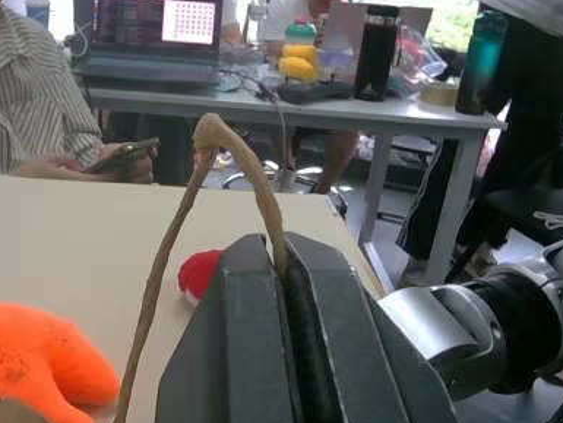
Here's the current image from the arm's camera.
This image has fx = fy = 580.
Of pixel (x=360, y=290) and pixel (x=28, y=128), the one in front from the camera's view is pixel (x=360, y=290).
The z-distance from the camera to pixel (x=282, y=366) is 2.5in.
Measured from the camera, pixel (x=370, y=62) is 58.8in away.
